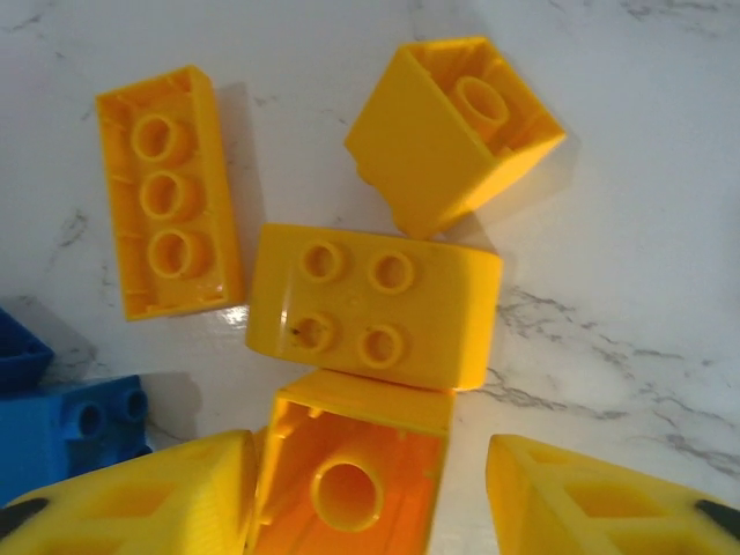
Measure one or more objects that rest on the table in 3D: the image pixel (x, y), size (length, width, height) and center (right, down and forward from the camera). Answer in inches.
yellow toy block: [449, 125], [1.6, 1.3, 1.2], [0.7, -1.2, 4.0] in
yellow toy block: [385, 308], [2.2, 1.2, 0.9], [0.0, 0.2, 4.3] in

